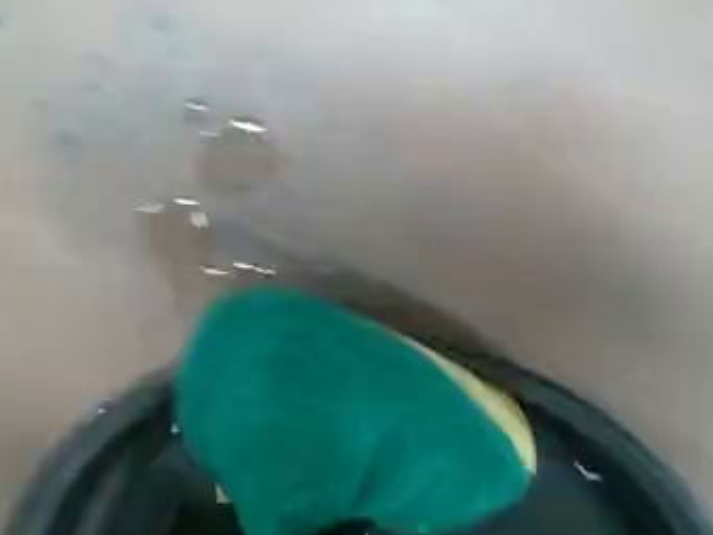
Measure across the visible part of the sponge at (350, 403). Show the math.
Real size ≈ 3.9 cm
Edge pixels: (332, 304), (373, 523)
Apparent size = √((373 - 332)² + (523 - 304)²) = 223 px
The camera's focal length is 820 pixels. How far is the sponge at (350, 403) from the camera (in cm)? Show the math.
Distance from the camera = focal length × real size / apparent size = 820 × 3.9 / 223 = 14.3 cm
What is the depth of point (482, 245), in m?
0.17
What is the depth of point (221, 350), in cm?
14.3
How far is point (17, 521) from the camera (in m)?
0.20
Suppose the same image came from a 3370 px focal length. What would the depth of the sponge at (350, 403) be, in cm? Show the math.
Distance from the camera = focal length × real size / apparent size = 3370 × 3.9 / 223 = 58.9 cm
